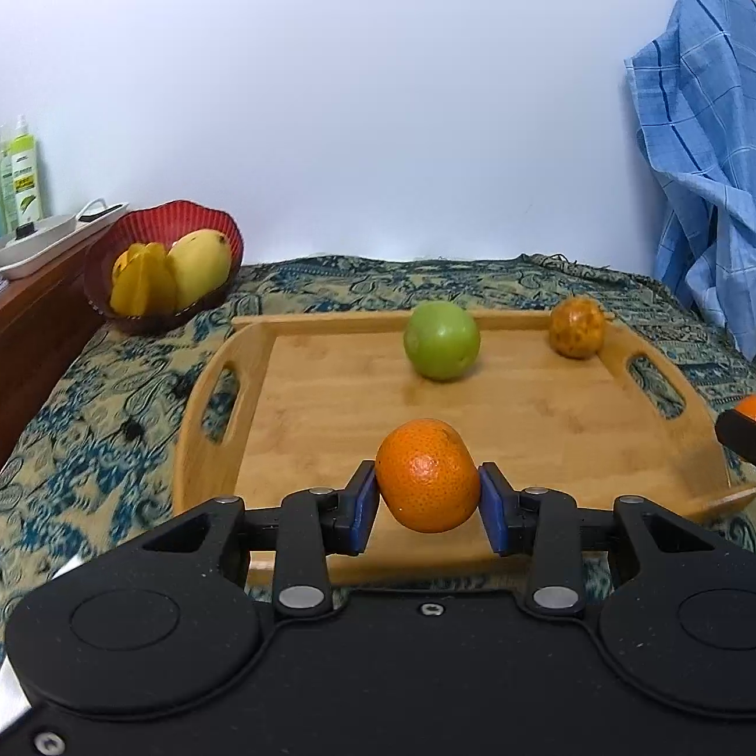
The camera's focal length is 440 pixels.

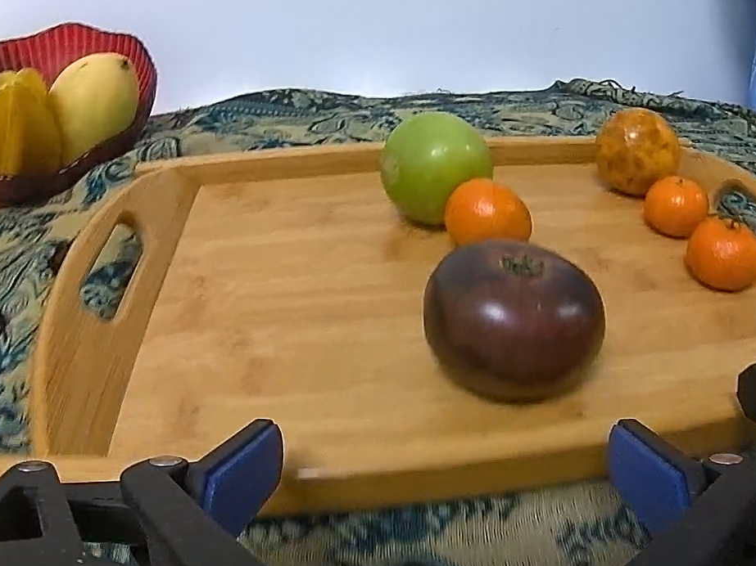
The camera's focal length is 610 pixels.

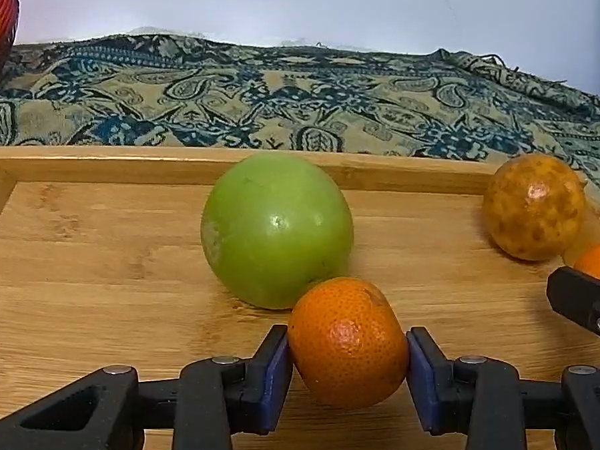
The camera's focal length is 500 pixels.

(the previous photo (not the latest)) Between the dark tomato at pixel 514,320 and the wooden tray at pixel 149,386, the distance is 14.6cm.
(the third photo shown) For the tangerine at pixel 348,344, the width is 3.2cm.
